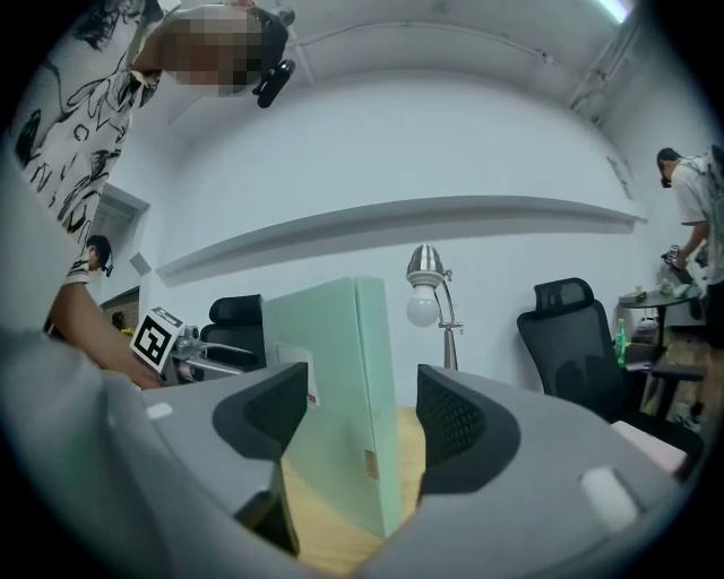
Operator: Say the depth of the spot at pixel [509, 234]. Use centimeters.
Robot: The camera is 77.2 centimeters from the spot at pixel [509, 234].
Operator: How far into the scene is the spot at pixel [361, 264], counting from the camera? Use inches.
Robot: Somewhere near 33.8 inches.
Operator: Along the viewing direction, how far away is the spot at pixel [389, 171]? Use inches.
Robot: 29.5 inches from the camera.
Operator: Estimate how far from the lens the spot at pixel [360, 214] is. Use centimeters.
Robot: The camera is 80.6 centimeters from the spot at pixel [360, 214].
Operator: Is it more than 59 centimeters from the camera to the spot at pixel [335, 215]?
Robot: Yes.
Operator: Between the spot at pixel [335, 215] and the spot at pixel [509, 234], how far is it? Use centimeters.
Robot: About 96.3 centimeters, straight-line.
